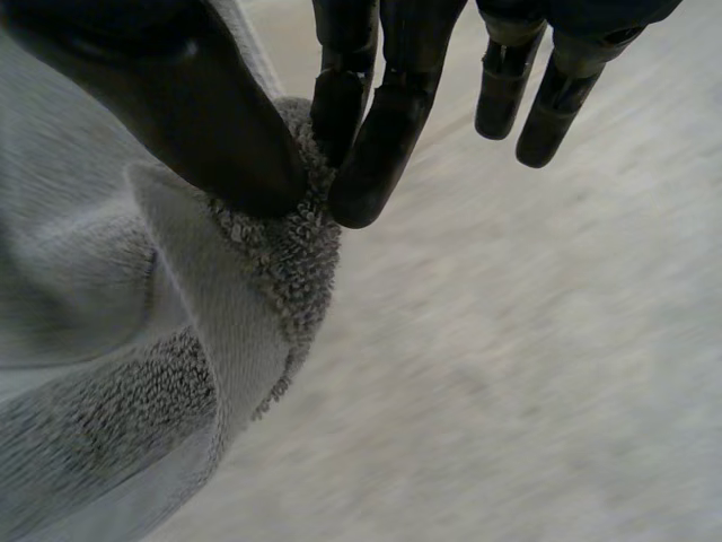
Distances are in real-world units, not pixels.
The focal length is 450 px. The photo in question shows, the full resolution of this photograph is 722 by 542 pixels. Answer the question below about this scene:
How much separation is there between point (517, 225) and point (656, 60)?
0.324 meters

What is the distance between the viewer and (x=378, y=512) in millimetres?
493

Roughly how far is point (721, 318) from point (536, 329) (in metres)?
0.222

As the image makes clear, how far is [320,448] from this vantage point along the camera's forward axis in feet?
1.712

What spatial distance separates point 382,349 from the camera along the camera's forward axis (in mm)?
561

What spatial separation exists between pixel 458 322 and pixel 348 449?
0.205 meters

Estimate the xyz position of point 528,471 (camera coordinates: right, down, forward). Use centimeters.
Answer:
(19.4, 23.1, 49.9)

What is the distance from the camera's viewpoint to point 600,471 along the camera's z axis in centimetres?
49.5

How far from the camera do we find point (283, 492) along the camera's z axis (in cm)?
50.6

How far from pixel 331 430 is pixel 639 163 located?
53.7 centimetres

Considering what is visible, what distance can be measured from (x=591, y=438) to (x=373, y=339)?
27.7 centimetres

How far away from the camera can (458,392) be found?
53.6 cm

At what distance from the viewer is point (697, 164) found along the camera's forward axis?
0.589m

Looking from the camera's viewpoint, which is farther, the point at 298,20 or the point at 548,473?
the point at 298,20

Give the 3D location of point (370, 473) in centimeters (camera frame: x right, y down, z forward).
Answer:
(1.5, 23.7, 50.9)

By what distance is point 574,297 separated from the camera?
1.840 ft

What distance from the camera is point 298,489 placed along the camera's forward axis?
1.663 feet

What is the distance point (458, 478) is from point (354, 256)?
0.300 metres

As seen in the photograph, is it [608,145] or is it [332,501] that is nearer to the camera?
[332,501]

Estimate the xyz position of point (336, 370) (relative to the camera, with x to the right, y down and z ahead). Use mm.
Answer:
(-25, 129, 556)

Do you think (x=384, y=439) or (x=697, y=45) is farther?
(x=697, y=45)
